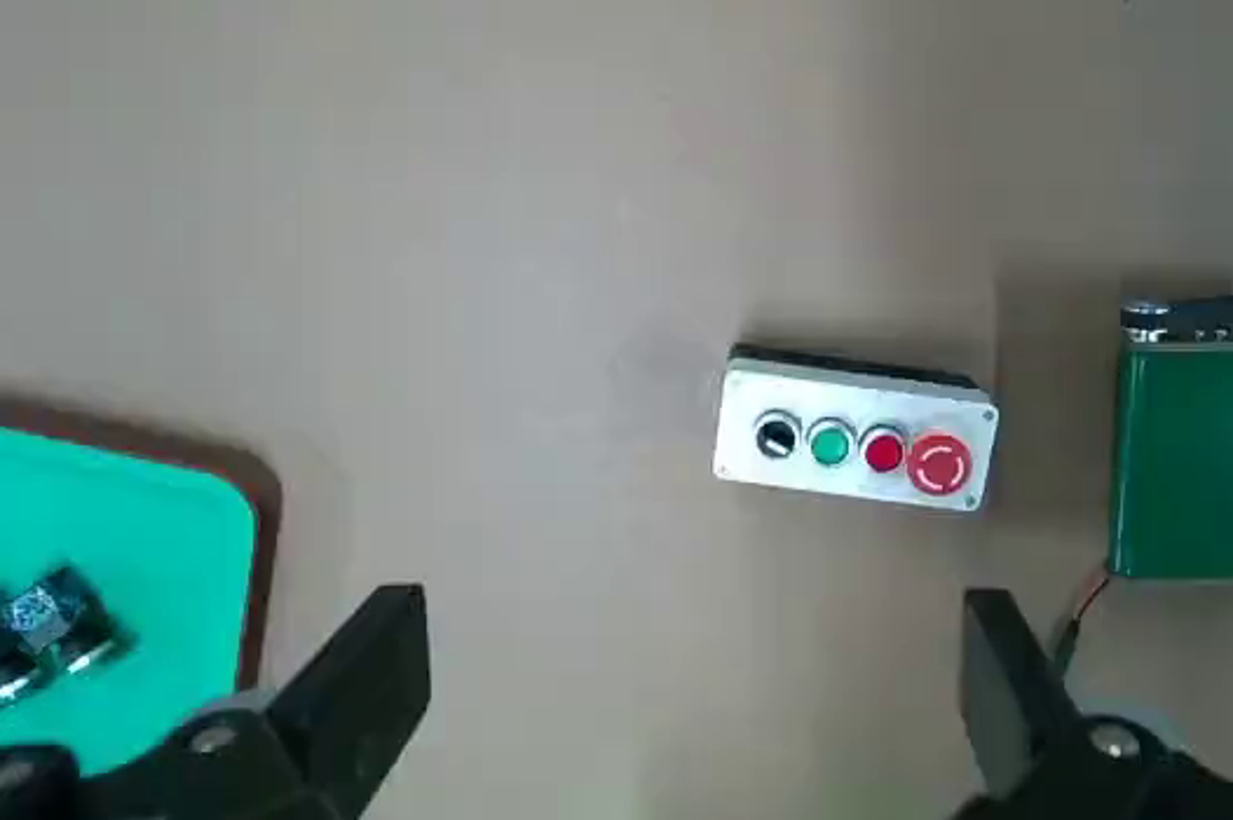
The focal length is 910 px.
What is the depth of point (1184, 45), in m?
0.578
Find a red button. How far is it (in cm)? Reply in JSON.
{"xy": [941, 465], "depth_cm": 54.4}
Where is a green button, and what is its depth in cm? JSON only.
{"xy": [830, 441], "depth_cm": 55.4}
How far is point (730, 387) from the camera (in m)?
0.559
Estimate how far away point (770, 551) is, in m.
0.651
